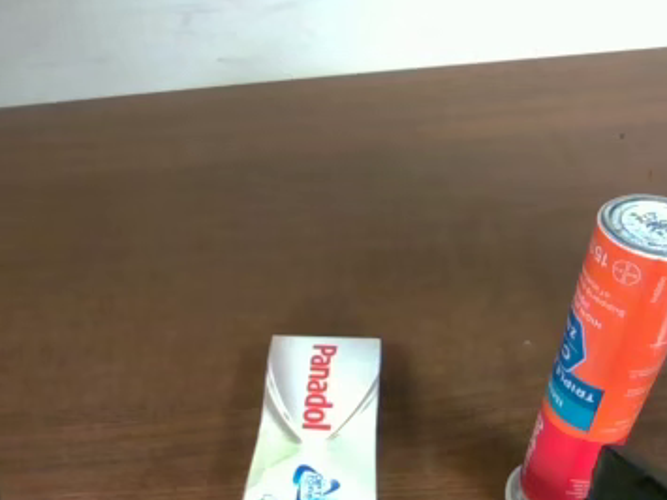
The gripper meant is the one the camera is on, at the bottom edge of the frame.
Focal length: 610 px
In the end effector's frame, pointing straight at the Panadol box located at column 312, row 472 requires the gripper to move down.
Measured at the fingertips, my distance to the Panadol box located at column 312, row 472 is 14 cm.
